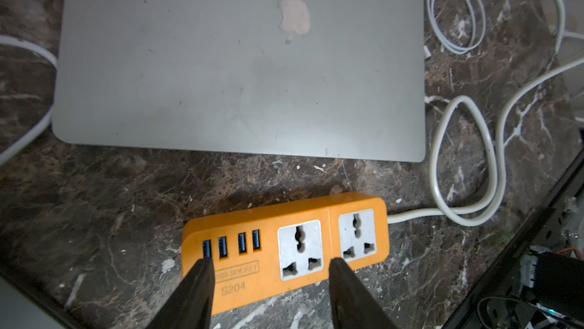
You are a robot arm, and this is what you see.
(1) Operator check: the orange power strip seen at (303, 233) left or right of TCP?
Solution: Right.
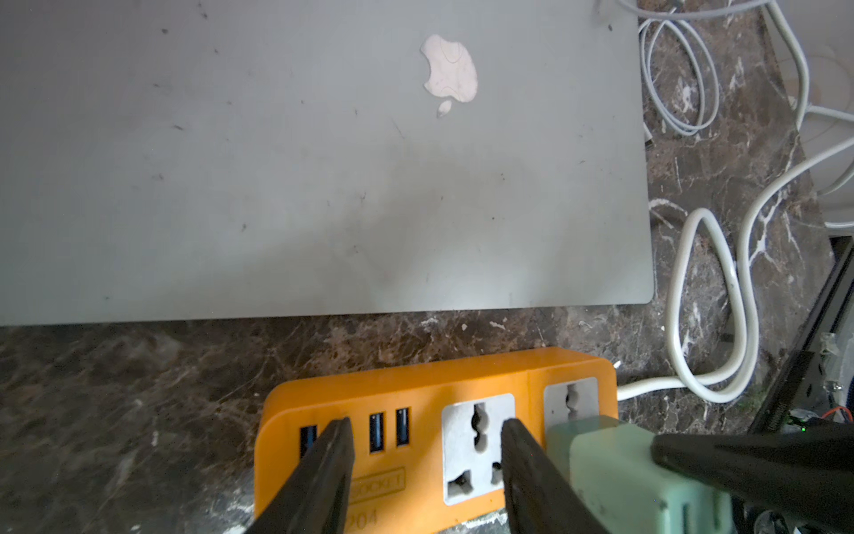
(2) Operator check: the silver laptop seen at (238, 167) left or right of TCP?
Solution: Left.
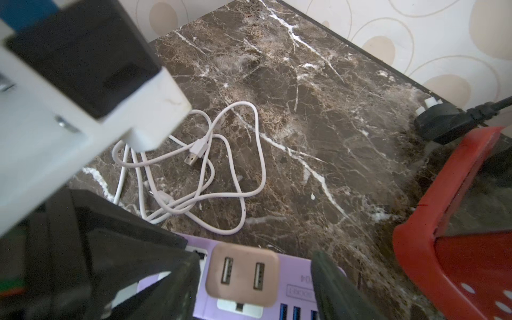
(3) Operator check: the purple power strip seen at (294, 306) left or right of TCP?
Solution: Right.
